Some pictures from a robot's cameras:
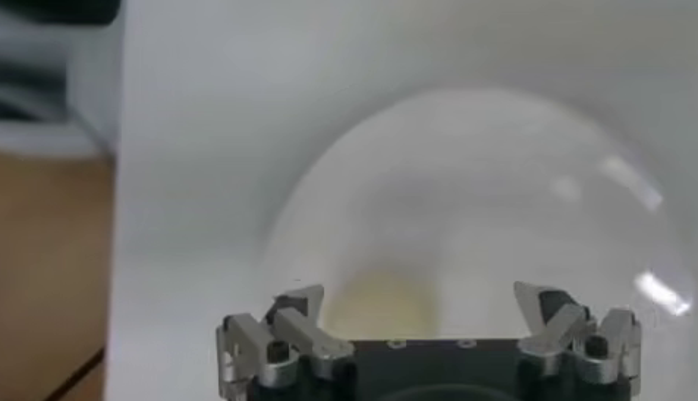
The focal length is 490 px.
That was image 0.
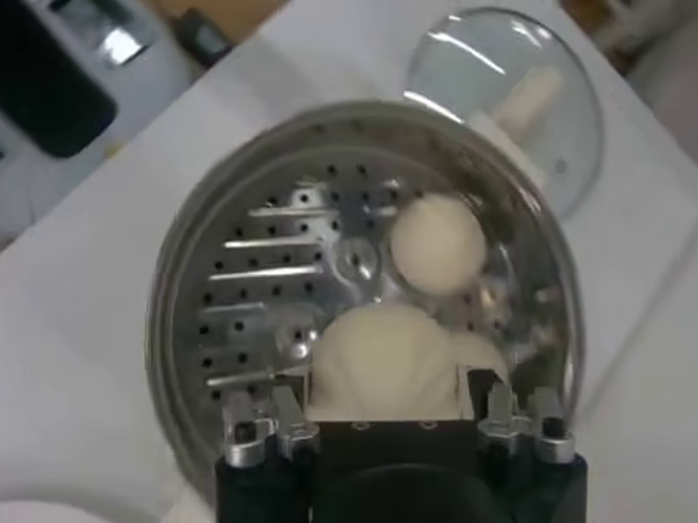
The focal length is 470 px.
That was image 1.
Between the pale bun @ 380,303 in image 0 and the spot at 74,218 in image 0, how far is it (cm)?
94.1 cm.
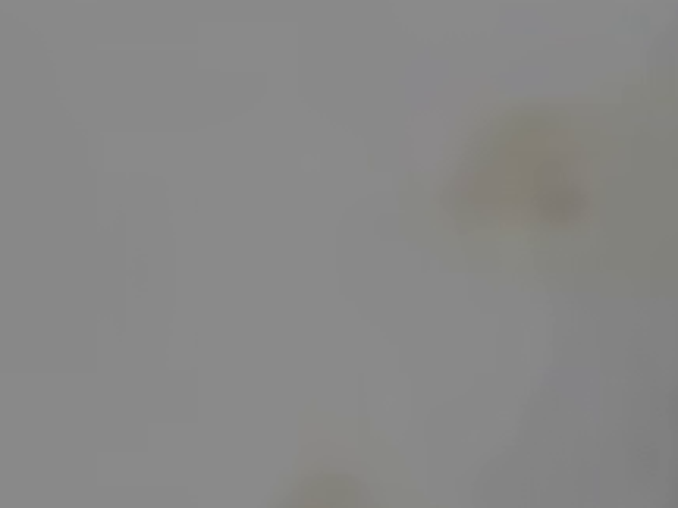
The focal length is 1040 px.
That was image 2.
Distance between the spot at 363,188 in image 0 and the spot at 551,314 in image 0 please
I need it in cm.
19.6 cm.
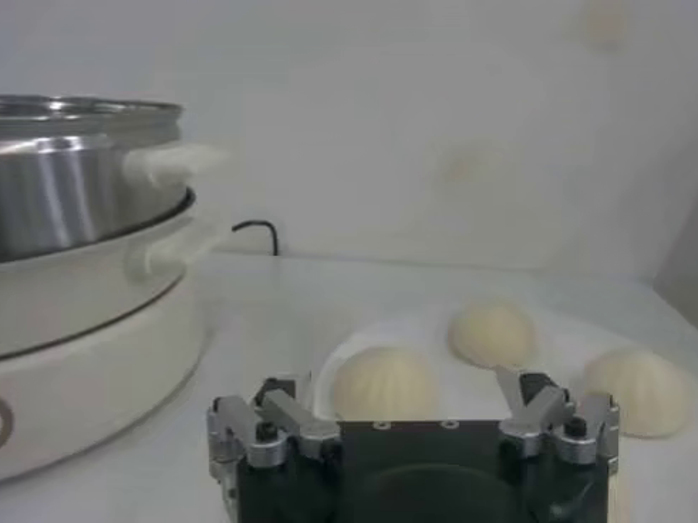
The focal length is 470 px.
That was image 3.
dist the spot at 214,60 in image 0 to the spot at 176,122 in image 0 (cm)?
5.2 cm.
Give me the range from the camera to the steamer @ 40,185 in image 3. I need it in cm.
26.0 cm.
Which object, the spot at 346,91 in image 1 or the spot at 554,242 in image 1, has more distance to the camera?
The spot at 346,91 in image 1.
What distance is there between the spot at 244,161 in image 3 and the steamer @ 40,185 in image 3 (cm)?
39.4 cm.
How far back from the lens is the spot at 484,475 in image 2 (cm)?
58.1 cm.
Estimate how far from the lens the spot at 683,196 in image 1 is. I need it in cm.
62.7 cm.
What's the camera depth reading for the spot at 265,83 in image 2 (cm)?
57.8 cm.
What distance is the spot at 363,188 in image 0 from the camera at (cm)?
35.1 cm.
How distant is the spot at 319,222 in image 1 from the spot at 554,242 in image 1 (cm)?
17.7 cm.
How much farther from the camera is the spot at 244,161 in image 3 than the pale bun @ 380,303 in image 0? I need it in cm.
28.9 cm.
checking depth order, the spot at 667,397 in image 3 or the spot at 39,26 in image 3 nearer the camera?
The spot at 667,397 in image 3.
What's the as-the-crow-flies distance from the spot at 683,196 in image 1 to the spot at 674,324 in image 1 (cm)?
19.0 cm.
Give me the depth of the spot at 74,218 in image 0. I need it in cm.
108.2 cm.
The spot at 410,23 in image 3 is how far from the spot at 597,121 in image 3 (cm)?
26.0 cm.
